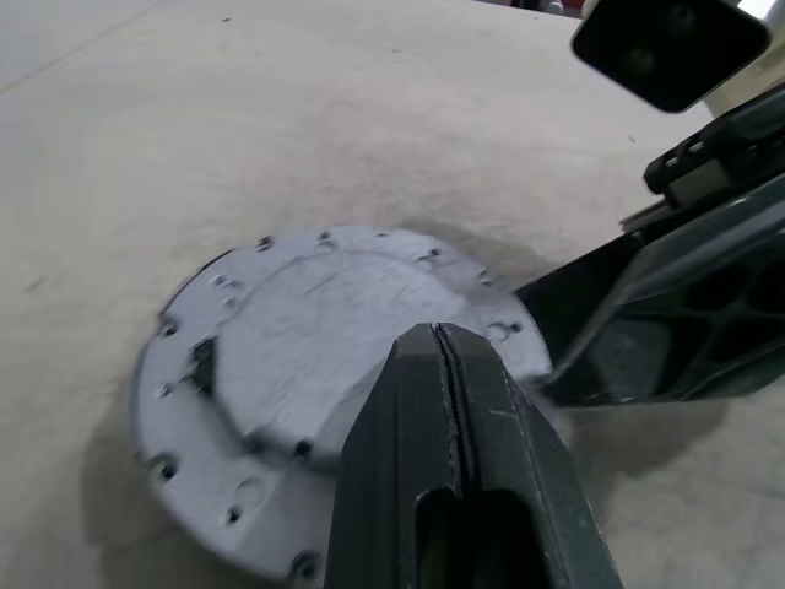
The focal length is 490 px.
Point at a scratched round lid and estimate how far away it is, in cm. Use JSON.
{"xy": [260, 367], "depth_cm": 10.2}
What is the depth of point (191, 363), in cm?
10.4
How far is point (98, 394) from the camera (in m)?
0.13
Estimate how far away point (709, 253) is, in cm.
8.2
